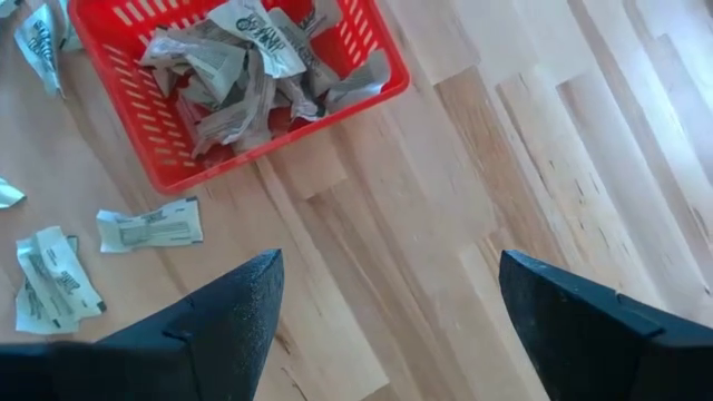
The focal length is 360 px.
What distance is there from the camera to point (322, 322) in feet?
0.83

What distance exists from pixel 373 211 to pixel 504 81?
0.14 m

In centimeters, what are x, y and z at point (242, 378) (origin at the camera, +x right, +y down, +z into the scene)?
(-2.6, 3.8, 7.8)

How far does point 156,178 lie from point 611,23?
35.2 cm

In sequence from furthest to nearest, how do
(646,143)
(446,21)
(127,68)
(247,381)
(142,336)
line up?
1. (646,143)
2. (446,21)
3. (127,68)
4. (247,381)
5. (142,336)

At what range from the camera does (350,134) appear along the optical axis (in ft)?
0.85

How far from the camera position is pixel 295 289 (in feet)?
0.82

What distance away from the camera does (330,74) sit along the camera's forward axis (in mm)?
248

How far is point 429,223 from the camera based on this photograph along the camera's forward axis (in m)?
0.27

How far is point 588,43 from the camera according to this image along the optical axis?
28.8cm

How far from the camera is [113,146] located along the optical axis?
9.29 inches

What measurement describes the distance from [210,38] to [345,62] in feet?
0.29

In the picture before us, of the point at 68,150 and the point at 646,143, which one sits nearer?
the point at 68,150

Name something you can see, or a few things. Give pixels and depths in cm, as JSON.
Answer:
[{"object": "basket", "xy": [178, 156], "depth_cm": 22.0}]

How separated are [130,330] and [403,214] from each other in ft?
0.70

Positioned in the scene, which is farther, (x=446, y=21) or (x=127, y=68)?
(x=446, y=21)

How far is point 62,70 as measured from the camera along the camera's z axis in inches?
9.17

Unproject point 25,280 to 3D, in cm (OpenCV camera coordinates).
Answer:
(-21.1, 4.9, 22.5)
